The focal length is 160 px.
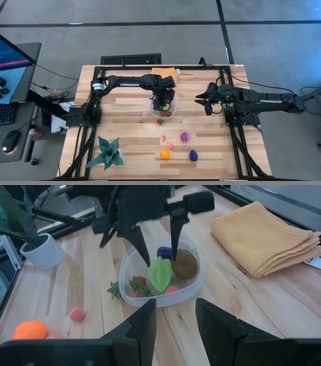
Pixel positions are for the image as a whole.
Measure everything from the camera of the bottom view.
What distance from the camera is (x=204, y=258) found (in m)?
0.379

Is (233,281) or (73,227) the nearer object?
(233,281)

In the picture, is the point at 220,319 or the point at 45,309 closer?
the point at 220,319

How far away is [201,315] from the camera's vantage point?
9.3 centimetres

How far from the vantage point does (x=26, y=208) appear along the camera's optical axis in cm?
42.9

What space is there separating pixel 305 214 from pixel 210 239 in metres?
1.918

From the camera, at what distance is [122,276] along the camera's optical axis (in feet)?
1.131

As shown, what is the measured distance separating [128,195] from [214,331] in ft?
0.658

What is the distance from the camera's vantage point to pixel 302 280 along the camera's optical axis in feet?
0.934

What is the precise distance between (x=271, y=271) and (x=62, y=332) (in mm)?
429

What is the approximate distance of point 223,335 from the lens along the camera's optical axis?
0.225 feet

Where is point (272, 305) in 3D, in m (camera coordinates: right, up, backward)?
(0.186, -0.048, -0.270)

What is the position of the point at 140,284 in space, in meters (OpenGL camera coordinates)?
(-0.042, -0.015, -0.335)

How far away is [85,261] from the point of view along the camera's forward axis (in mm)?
491

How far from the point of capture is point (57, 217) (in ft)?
1.945

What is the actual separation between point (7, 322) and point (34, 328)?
0.157 metres
